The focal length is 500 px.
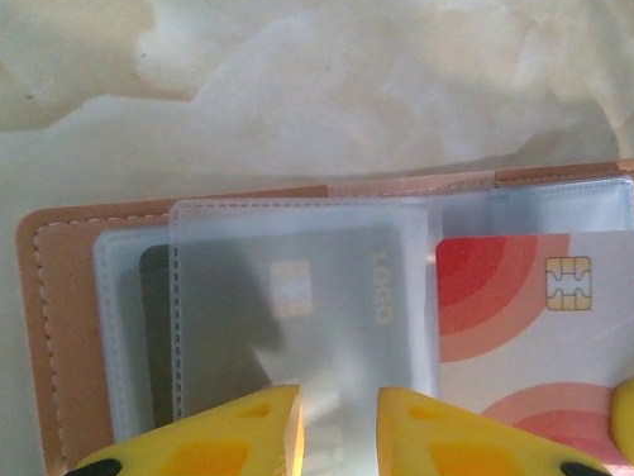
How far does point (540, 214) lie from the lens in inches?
4.79

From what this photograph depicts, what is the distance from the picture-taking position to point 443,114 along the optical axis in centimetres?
12.0

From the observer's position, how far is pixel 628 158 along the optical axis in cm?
14.2

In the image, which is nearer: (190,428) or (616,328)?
(190,428)

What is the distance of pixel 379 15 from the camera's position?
113 mm

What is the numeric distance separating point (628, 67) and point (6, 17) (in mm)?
158

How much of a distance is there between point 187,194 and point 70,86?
28 mm

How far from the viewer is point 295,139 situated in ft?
0.349

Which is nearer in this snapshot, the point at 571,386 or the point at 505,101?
the point at 571,386

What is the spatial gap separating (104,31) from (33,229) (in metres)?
0.039

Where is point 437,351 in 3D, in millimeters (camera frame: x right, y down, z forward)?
(25, 23, 102)

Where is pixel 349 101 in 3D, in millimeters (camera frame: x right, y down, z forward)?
(7, -30, 111)

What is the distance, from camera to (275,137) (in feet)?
0.344

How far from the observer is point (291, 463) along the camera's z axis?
0.085 m

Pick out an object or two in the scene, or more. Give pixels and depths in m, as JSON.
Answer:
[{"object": "grey card", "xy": [318, 289], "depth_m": 0.090}]

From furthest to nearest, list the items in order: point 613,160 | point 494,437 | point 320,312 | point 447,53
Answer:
point 613,160 → point 447,53 → point 320,312 → point 494,437

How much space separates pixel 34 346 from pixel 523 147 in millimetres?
119

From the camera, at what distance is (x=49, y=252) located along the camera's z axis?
89 mm
